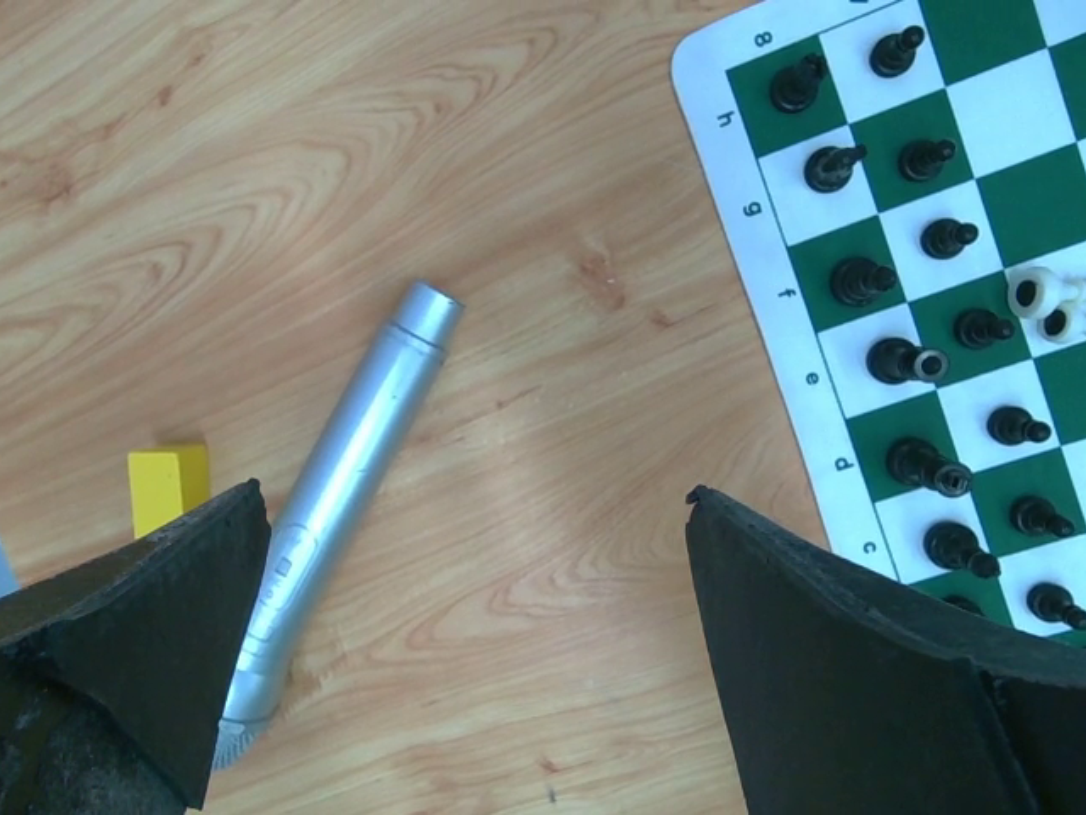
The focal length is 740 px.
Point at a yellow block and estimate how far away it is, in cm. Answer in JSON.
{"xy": [167, 467], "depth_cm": 31.9}
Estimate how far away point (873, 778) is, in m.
0.080
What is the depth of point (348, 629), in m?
0.343
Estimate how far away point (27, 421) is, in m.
0.355
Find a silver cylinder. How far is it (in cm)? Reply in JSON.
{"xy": [387, 389], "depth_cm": 29.8}
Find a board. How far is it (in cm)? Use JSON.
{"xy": [1047, 80], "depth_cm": 27.5}
